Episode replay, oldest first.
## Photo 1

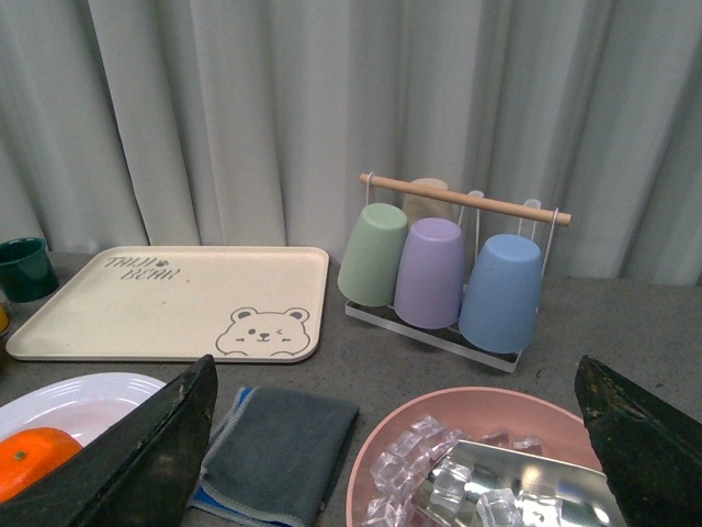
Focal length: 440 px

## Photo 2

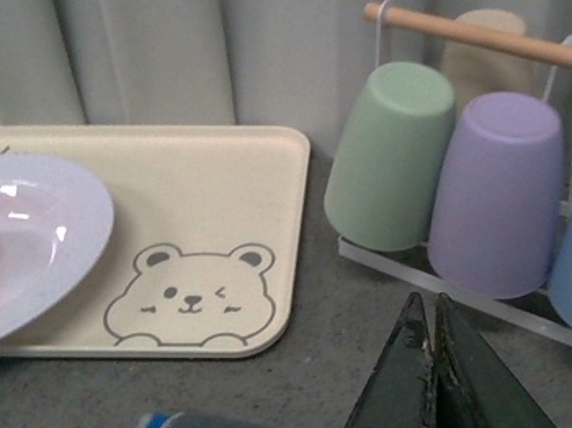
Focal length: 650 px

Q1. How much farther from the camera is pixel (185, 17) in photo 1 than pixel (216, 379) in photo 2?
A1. 13.6 cm

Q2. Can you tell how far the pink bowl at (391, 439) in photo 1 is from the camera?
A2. About 32.0 cm

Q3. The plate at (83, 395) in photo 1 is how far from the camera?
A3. About 43.3 cm

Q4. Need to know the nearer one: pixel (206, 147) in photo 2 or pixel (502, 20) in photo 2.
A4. Pixel (502, 20) in photo 2

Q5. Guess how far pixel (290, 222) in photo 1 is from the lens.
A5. About 71.5 cm

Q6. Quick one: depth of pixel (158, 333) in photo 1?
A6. About 56.0 cm

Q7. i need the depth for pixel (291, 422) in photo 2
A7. About 39.1 cm

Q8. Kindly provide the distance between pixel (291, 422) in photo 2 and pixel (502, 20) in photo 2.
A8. About 31.6 cm

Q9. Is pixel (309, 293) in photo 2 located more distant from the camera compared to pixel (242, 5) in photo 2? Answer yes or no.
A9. No

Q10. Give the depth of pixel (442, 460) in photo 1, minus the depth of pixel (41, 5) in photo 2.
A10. -25.2 cm

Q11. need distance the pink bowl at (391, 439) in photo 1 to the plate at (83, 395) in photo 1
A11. About 31.8 cm

